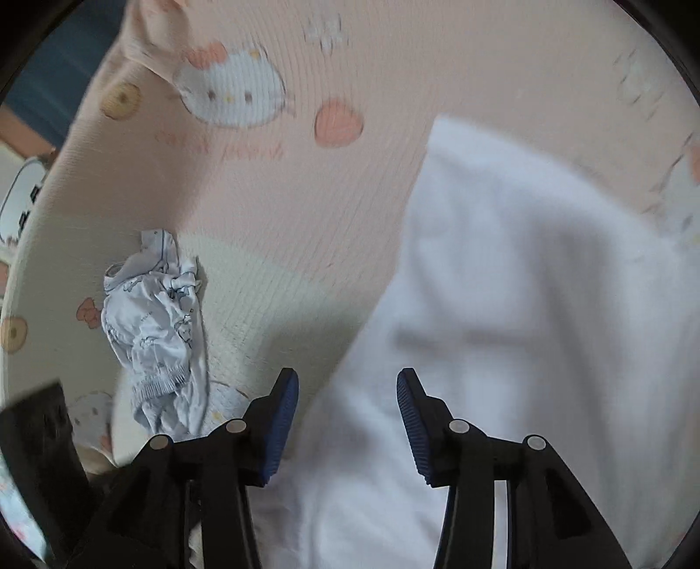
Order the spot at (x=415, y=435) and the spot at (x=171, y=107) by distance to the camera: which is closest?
The spot at (x=415, y=435).
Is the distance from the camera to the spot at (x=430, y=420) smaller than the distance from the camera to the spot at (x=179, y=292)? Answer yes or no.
Yes.
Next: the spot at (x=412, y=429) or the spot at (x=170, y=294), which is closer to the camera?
The spot at (x=412, y=429).
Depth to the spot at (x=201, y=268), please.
20.2cm.
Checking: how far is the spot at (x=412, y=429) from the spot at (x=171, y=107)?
39.4cm.
